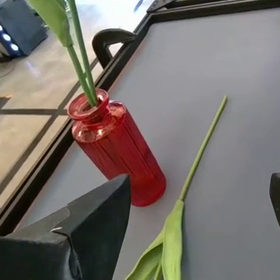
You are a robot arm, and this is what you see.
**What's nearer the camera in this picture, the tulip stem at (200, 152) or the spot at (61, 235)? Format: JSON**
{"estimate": "spot at (61, 235)"}

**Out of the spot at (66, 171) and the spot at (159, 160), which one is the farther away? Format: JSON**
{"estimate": "spot at (66, 171)"}

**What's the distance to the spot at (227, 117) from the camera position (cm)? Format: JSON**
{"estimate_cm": 32.1}

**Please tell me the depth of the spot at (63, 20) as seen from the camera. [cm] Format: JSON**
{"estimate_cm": 18.2}

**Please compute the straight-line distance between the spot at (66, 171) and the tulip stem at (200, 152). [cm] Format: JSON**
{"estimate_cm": 18.9}

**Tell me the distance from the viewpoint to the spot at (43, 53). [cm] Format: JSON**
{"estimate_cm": 302.0}

